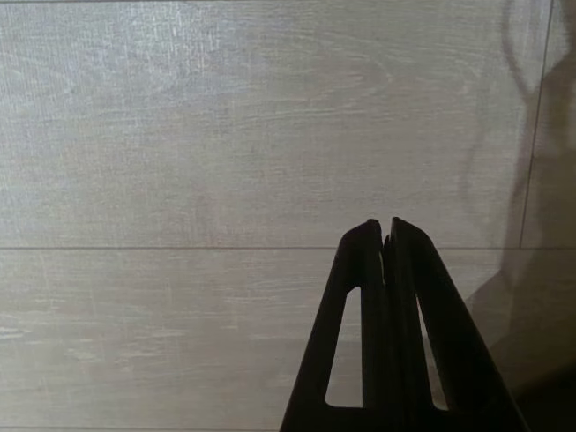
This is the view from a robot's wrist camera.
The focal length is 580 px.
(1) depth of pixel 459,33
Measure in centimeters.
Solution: ~42.7 centimeters.
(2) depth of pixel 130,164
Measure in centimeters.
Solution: ~48.5 centimeters.
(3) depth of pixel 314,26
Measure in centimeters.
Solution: ~43.6 centimeters.
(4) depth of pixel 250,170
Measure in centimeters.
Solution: ~47.6 centimeters.
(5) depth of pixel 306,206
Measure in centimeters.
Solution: ~48.2 centimeters.
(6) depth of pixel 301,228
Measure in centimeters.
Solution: ~48.8 centimeters.
